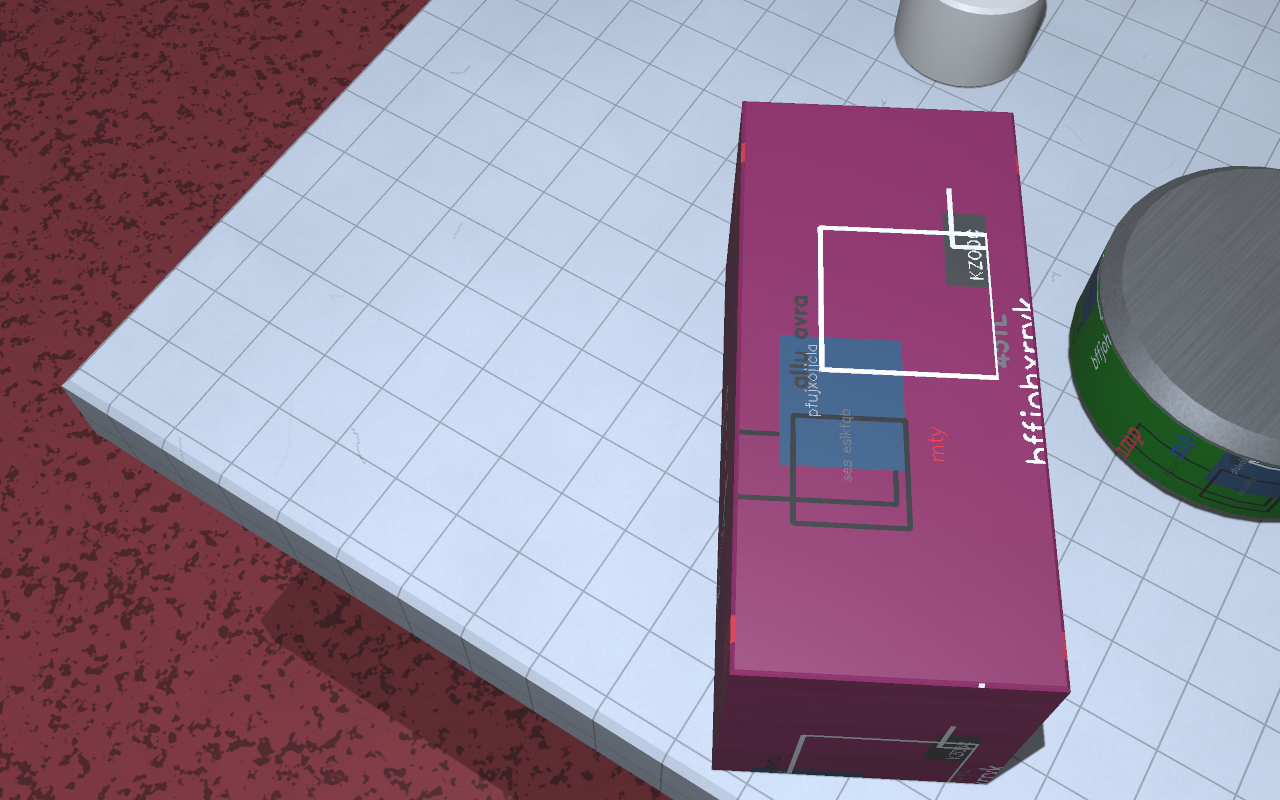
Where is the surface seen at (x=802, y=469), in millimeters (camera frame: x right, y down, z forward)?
(31, 13, 266)

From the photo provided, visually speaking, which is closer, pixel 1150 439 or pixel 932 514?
pixel 932 514

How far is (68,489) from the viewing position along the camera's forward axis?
1347mm

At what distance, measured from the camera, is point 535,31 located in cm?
41.2

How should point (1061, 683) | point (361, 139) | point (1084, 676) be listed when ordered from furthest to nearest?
point (361, 139) → point (1084, 676) → point (1061, 683)

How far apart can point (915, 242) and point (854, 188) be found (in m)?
0.02

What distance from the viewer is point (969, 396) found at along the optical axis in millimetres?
274

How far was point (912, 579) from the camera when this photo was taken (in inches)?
10.06

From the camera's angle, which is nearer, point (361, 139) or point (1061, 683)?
point (1061, 683)

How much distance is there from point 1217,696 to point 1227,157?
0.16m

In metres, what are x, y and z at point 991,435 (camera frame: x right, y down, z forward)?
(0.068, 0.007, 0.270)

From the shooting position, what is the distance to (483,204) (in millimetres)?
382

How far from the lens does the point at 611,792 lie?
1.21 m

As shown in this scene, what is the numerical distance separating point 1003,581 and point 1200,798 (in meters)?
0.09

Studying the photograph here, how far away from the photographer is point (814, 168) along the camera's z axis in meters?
0.30

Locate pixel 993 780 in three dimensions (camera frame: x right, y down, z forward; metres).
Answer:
(0.078, 0.084, 0.306)

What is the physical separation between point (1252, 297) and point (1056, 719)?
4.28 inches

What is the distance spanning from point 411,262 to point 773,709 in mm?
168

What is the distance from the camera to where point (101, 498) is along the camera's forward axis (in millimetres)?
1343

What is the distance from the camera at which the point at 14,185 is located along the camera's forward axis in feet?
5.00

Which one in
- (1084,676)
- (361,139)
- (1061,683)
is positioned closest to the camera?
(1061,683)

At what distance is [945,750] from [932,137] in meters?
0.13
